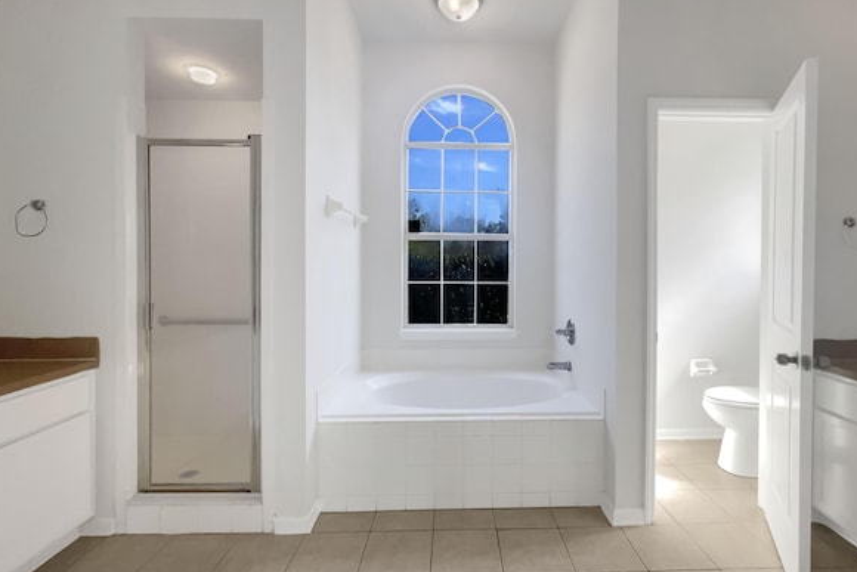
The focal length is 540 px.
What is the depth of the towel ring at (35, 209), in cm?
231.4
